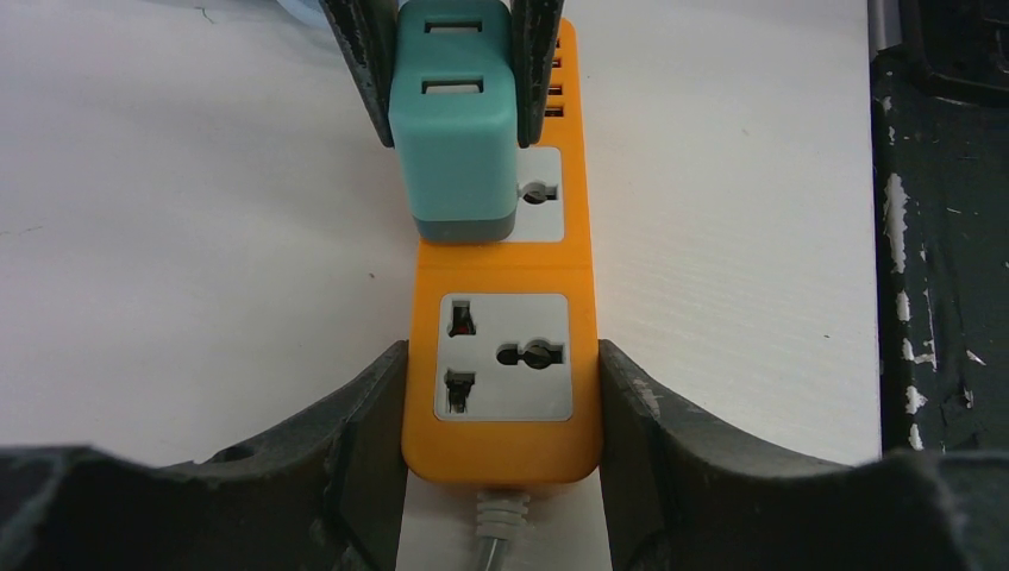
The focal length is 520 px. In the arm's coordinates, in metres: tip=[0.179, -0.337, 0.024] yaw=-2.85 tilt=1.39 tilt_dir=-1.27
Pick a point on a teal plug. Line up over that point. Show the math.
Teal plug: pixel (456, 143)
Spot straight below the gripper: (506, 351)
Offset right in the picture: about -0.008 m
Offset up in the picture: about 0.019 m
Picture right, in the arm's axes = (cos(yaw), sin(yaw)) = (cos(-2.85), sin(-2.85)) = (-0.958, -0.287)
Picture up, in the arm's axes = (-sin(yaw), cos(yaw)) = (0.287, -0.958)
Move = offset right * picture right + offset up * picture up = -0.008 * (-0.958, -0.287) + 0.019 * (0.287, -0.958) = (0.013, -0.016) m
New position = tip + move = (0.179, -0.337) + (0.013, -0.016) = (0.192, -0.353) m
Length of the move = sqrt(0.013^2 + (-0.016)^2) = 0.021 m
Lined up to begin with (within 0.02 m)? 0.021 >= 0.02, so no
